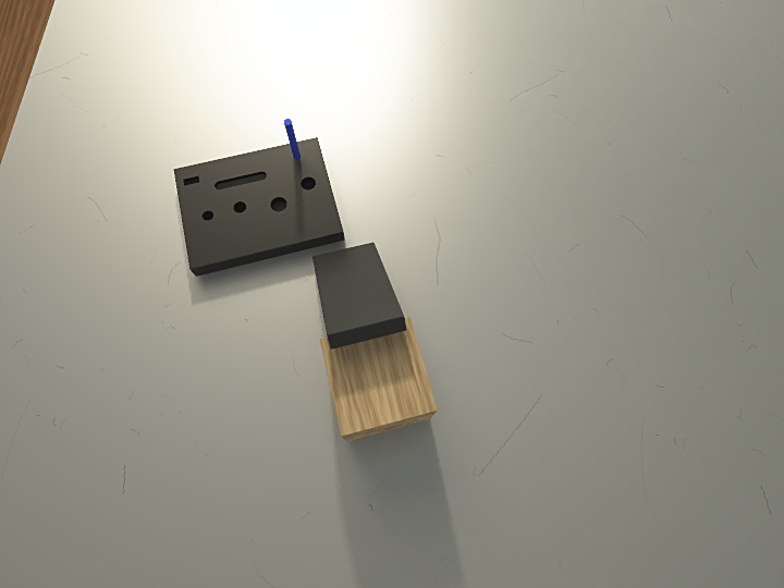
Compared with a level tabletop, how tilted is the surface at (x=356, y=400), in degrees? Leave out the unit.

0

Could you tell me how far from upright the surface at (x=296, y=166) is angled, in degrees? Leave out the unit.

90

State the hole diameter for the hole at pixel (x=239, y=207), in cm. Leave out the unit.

1

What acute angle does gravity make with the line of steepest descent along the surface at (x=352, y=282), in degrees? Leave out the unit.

54

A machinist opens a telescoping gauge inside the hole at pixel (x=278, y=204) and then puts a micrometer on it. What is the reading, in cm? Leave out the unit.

1

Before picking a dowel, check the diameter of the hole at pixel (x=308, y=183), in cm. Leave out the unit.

1

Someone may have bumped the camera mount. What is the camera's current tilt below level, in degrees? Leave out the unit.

70

